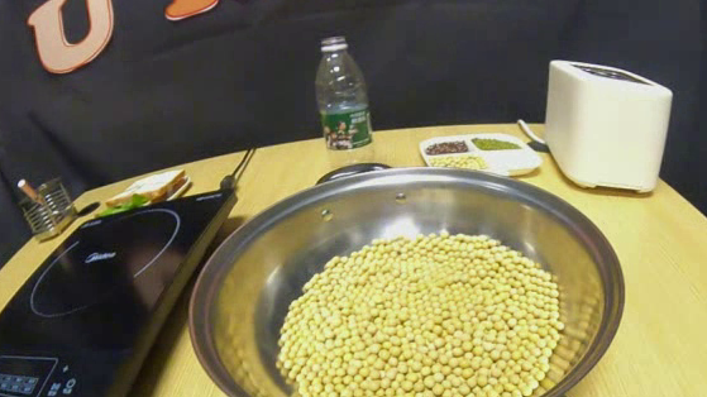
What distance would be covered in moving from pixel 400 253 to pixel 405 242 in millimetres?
15

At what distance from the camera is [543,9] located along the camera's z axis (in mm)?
673

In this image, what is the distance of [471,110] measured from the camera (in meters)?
0.79

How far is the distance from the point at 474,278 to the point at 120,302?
0.871 ft

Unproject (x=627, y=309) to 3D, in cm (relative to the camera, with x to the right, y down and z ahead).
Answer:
(20.2, 8.0, 23.8)

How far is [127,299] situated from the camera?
0.890 ft

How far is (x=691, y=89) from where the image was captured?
0.63 meters

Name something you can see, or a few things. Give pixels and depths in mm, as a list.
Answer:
- induction cooktop [100, 302]: 273 mm

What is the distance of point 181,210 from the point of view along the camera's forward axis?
0.41 m

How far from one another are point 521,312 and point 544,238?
67 mm

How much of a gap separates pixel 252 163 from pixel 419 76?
1.205ft

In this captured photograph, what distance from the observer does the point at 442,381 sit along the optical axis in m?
0.19

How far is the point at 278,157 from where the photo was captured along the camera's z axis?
0.70 metres

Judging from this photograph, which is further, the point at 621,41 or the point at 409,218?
the point at 621,41

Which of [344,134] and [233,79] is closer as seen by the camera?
[344,134]

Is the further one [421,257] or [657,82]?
[657,82]

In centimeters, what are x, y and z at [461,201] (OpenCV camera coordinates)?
(8.4, 0.1, 31.2)

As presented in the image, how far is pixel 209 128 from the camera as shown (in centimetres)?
81.5
